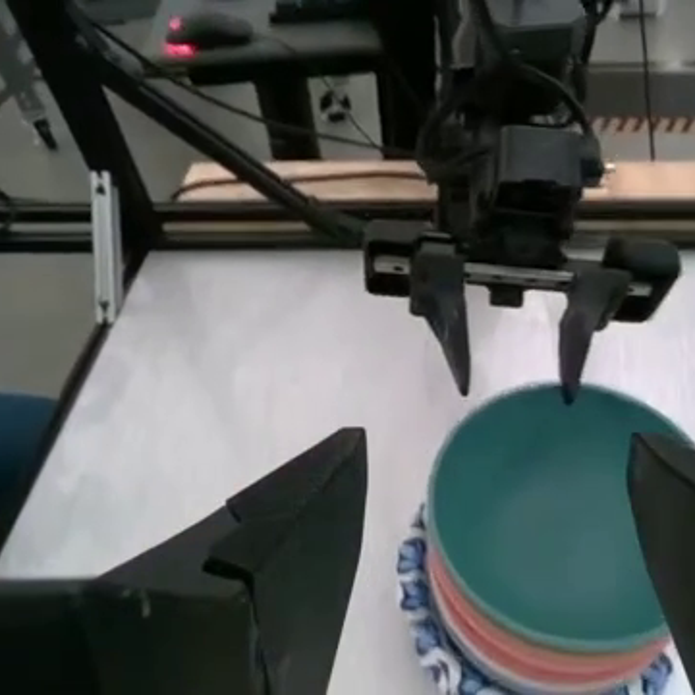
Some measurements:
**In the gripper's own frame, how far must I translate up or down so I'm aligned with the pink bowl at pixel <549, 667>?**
down 19 cm

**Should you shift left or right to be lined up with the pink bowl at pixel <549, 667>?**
right

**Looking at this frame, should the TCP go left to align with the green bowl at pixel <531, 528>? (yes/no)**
no

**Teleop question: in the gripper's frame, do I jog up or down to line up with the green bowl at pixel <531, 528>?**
down

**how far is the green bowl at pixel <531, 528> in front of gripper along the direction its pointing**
20 cm

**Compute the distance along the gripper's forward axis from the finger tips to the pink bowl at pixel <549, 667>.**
13 cm

